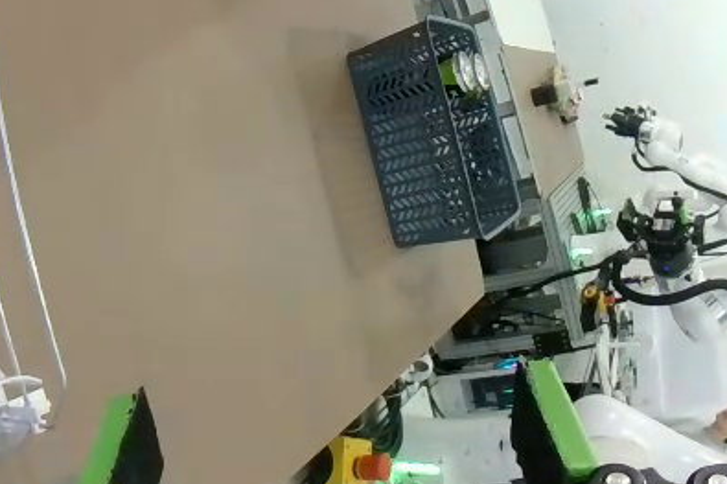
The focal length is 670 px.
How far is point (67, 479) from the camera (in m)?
0.409
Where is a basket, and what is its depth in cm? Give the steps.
Position in the image: (438, 140)
Endpoints: (408, 30), (462, 239)
Apparent size = sqrt((462 - 408)**2 + (239 - 30)**2) = 216 px
Real size ~ 27.1 cm
Depth = focal length * real size / apparent size = 670 * 27.1 / 216 = 84.1 cm
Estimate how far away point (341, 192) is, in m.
0.804
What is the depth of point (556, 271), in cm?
236.5
